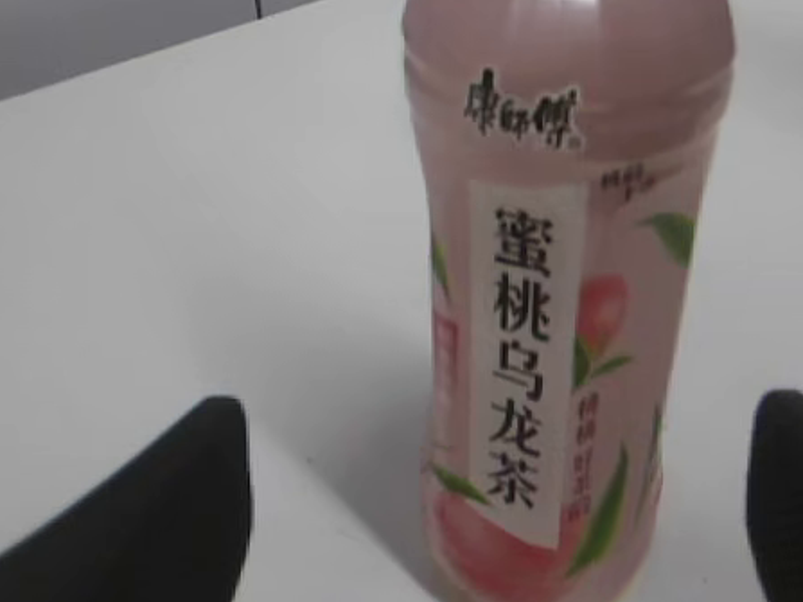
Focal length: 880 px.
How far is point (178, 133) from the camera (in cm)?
46.4
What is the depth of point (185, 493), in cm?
9.6
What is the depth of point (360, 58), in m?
0.54
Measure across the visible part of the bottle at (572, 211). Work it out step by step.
Physical size: about 5.2 cm
Edge pixels: (432, 217), (698, 206)
Apparent size = sqrt((698 - 432)^2 + (217 - 206)^2) = 266 px
